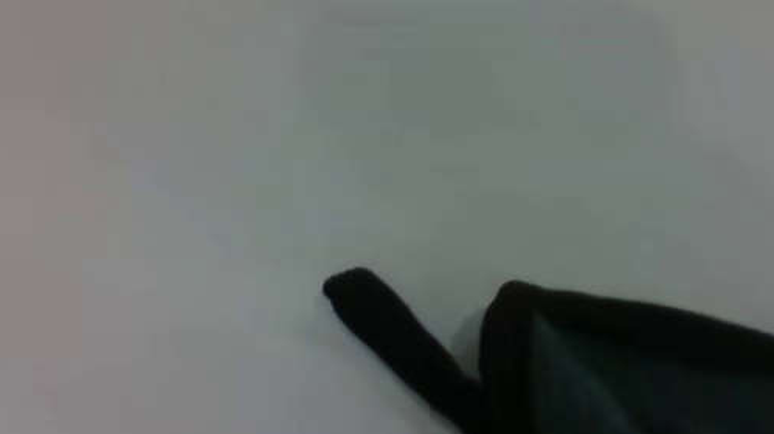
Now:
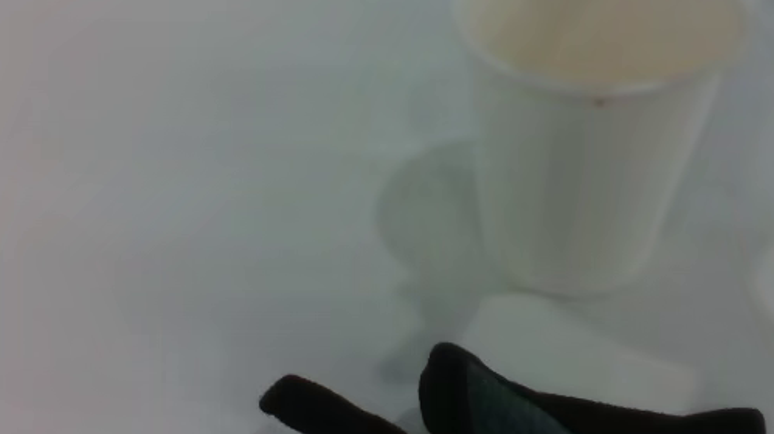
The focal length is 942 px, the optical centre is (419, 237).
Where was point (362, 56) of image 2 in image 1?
out of view
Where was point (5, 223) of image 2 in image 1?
out of view
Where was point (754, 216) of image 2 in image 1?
out of view
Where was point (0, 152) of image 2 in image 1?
out of view
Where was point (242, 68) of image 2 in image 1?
out of view
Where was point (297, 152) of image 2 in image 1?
out of view
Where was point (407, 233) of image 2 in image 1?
out of view
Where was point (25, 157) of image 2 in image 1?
out of view
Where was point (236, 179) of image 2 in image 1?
out of view
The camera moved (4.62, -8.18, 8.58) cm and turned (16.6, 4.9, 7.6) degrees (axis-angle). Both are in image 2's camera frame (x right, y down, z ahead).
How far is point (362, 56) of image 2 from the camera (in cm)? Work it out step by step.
Match in image 1: out of view, so can't triangulate
Depth by eye ≈ 37.1 cm
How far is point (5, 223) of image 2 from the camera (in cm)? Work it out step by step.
Match in image 1: out of view, so can't triangulate
Depth by eye ≈ 30.4 cm
